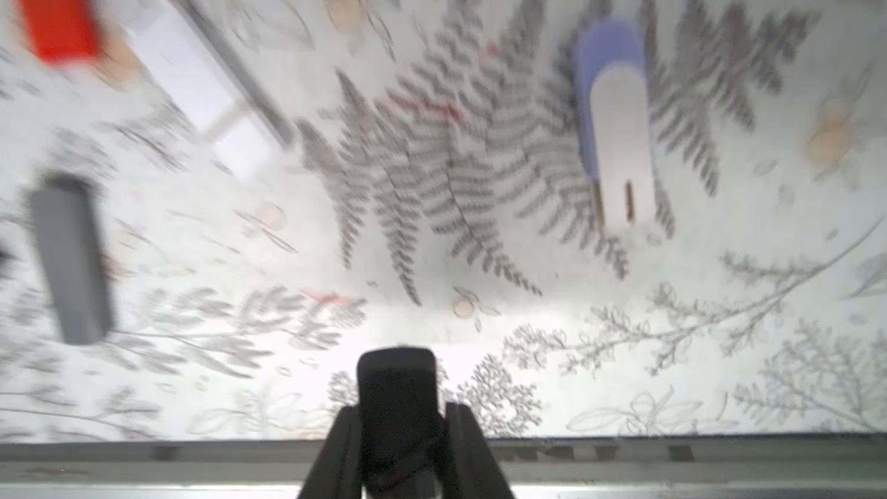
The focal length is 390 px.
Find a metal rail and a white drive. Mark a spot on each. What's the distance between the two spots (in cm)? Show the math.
Metal rail: at (91, 477), depth ≈ 16.8 cm
White drive: at (198, 76), depth ≈ 11.6 cm
Gap across the image ≈ 16.2 cm
Depth gap = 16.8 - 11.6 = 5.2 cm
Straight-line distance = √(gap across the image² + depth gap²) = √(16.2² + 5.2²) = 17.0 cm
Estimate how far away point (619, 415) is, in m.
0.151
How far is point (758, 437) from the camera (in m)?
0.156
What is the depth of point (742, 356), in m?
0.143
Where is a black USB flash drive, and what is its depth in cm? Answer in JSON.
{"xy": [397, 384], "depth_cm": 8.7}
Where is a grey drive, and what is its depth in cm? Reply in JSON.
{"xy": [71, 257], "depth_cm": 13.4}
